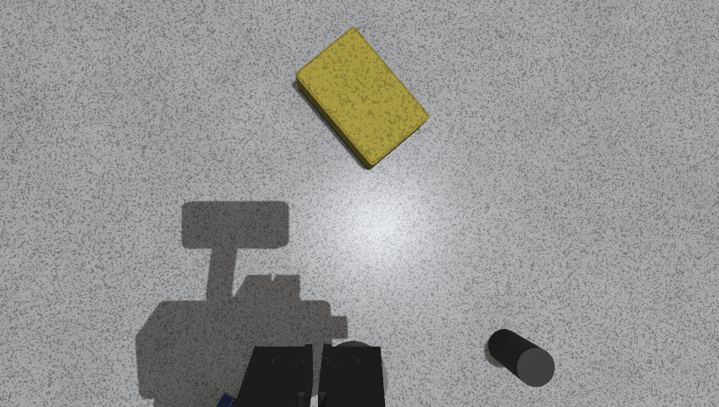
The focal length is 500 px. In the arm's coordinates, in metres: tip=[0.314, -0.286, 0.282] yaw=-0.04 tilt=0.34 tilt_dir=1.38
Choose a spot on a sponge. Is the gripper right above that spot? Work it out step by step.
Sponge: at (360, 97)
Going straight down, the gripper lands at: (324, 273)
Offset right in the picture ≈ 0.025 m
Offset up in the picture ≈ 0.127 m
Picture right, in the arm's axes = (cos(yaw), sin(yaw)) = (cos(-0.04), sin(-0.04)) = (0.999, -0.040)
Picture up, in the arm's axes = (-sin(yaw), cos(yaw)) = (0.040, 0.999)
Move = offset right · picture right + offset up · picture up = 0.025 · (0.999, -0.040) + 0.127 · (0.040, 0.999) = (0.030, 0.126) m
New position = tip + move = (0.314, -0.286) + (0.030, 0.126) = (0.344, -0.160) m
Distance to move = √(0.030² + 0.126²) = 0.130 m
Lined up (within 0.02 m)? 0.130 ≥ 0.02, so no
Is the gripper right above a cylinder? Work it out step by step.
Cylinder: at (521, 358)
Going straight down, the gripper lands at: (324, 273)
Offset right in the picture ≈ 0.131 m
Offset up in the picture ≈ -0.050 m
Picture right, in the arm's axes = (cos(yaw), sin(yaw)) = (cos(-0.04), sin(-0.04)) = (0.999, -0.040)
Picture up, in the arm's axes = (-sin(yaw), cos(yaw)) = (0.040, 0.999)
Move = offset right · picture right + offset up · picture up = 0.131 · (0.999, -0.040) + (-0.050) · (0.040, 0.999) = (0.129, -0.055) m
New position = tip + move = (0.314, -0.286) + (0.129, -0.055) = (0.443, -0.341) m
Distance to move = √(0.129² + (-0.055)²) = 0.140 m
Lined up (within 0.02 m)? 0.140 ≥ 0.02, so no
